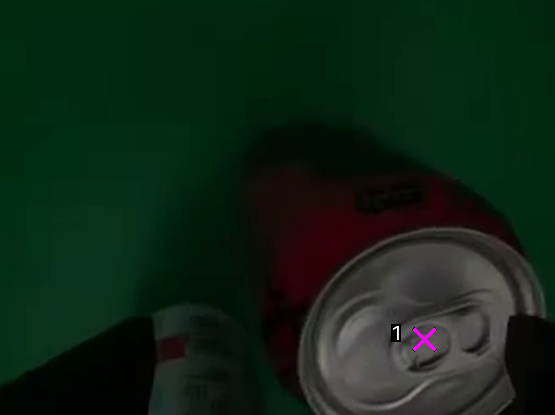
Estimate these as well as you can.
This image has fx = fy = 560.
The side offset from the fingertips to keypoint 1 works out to 2.2 cm to the right.
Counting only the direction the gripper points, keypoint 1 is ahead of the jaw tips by 0.8 cm.
